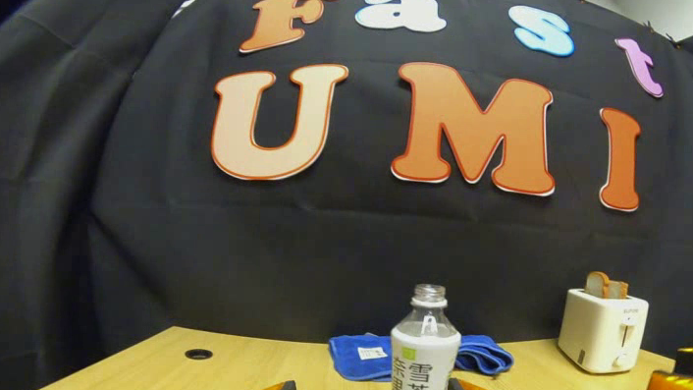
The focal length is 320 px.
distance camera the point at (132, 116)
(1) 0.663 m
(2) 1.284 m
(1) 0.663 m
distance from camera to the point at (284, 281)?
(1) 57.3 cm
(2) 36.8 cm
(1) 57.3 cm
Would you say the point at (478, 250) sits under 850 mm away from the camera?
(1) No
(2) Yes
(2) Yes
